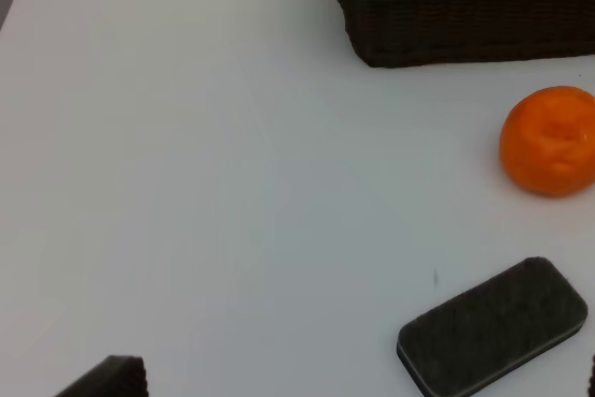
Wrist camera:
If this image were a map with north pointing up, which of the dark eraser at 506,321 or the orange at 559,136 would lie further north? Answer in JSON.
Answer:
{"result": "the orange"}
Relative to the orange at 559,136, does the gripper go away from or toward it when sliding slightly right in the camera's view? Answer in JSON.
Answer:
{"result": "toward"}
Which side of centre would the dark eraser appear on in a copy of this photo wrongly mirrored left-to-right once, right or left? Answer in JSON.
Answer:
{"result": "left"}
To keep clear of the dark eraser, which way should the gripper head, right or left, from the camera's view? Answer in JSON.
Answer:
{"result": "left"}
